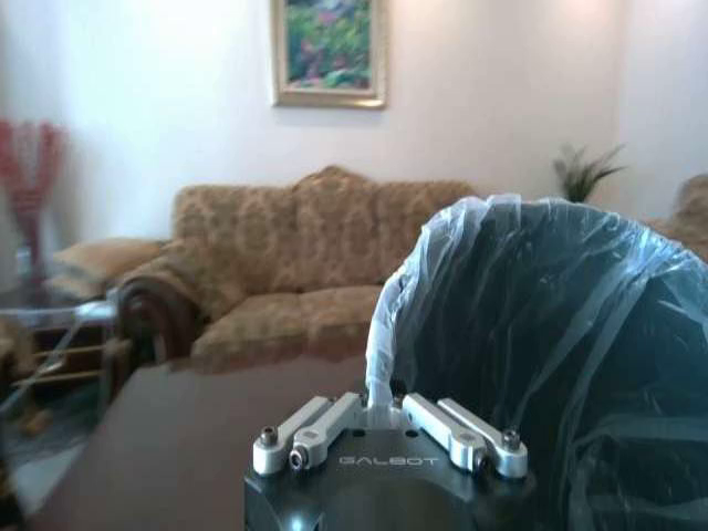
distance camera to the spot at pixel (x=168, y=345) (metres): 1.64
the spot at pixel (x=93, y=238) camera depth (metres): 2.30
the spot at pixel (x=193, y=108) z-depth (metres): 2.37
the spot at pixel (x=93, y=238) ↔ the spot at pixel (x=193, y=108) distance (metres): 0.89
